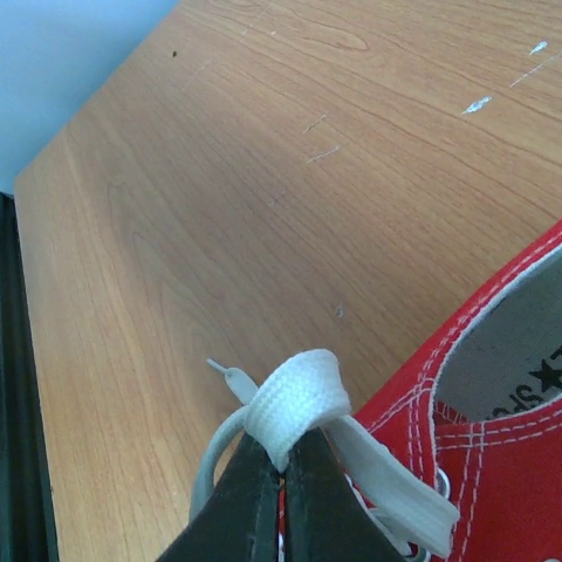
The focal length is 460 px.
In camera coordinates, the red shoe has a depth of 5.3 in.
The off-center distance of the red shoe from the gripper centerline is 2.8 in right.
